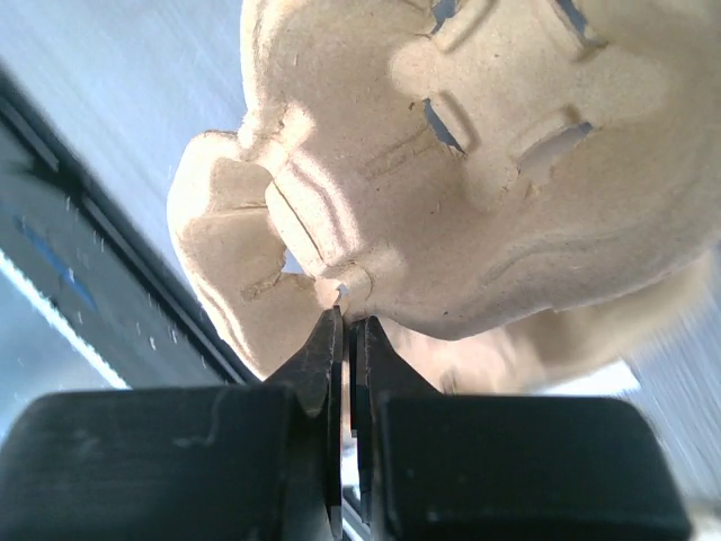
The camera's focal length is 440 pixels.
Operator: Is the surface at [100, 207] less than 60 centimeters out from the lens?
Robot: Yes
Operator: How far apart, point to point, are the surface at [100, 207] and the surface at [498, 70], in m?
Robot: About 0.325 meters, straight-line.
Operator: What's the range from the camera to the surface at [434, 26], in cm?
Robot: Looks like 12.1 centimeters.
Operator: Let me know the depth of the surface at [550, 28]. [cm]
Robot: It's about 10.8 centimeters away.
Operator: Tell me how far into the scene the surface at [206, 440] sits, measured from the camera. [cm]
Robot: Around 3.3 centimeters.
